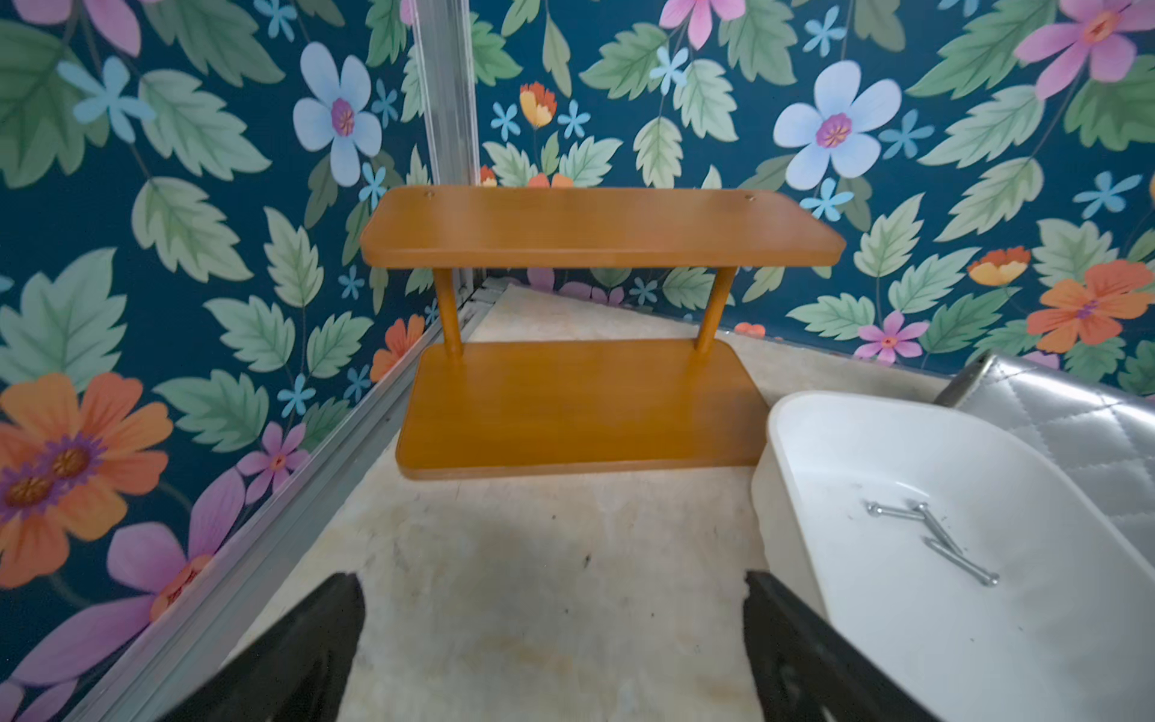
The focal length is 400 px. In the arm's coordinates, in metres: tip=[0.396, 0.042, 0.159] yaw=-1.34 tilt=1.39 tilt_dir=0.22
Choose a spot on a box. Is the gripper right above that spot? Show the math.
Box: pixel (775, 450)
Spot straight below the gripper: below the picture
Gap right in the picture ≈ 0.130 m
Gap up in the picture ≈ 0.111 m
Picture right, in the arm's axes = (cos(yaw), sin(yaw)) = (cos(-1.34), sin(-1.34)) = (0.229, -0.973)
Picture up, in the arm's axes = (-sin(yaw), cos(yaw)) = (0.973, 0.229)
Move = gap right × picture right + gap up × picture up = 0.130 × (0.229, -0.973) + 0.111 × (0.973, 0.229) = (0.138, -0.101) m
New position = tip + move = (0.396, 0.042) + (0.138, -0.101) = (0.534, -0.059) m
Distance to move = √(0.138² + (-0.101)²) = 0.171 m
Lined up (within 0.02 m)? 0.171 ≥ 0.02, so no
